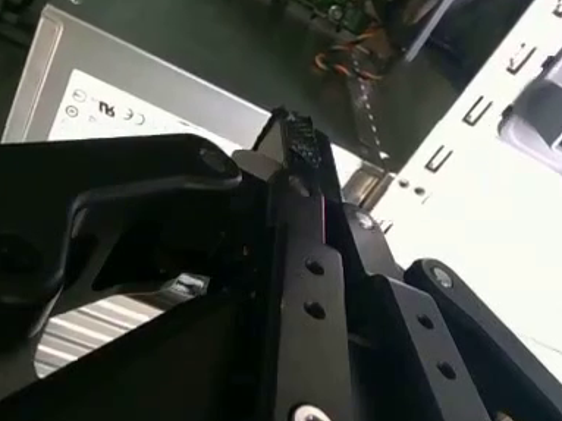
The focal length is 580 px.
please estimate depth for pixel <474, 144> 20.6 cm
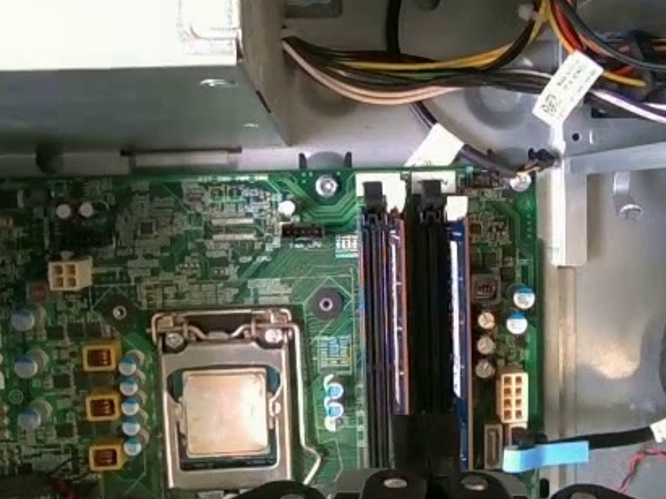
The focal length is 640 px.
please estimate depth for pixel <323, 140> 24.4 cm
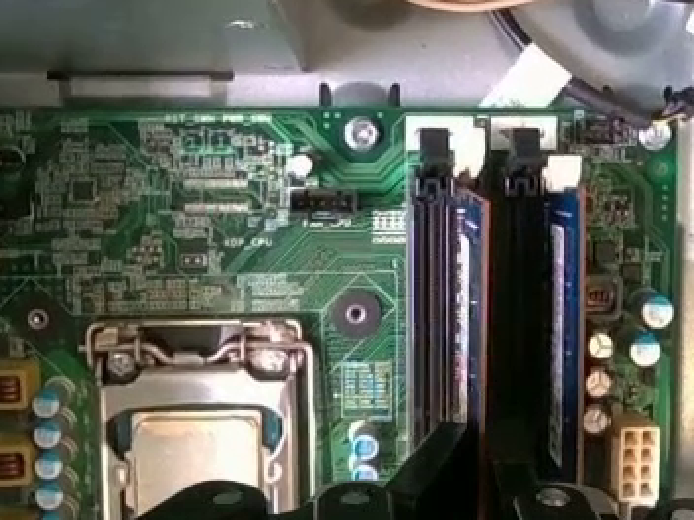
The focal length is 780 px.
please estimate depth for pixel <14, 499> 19.7 cm
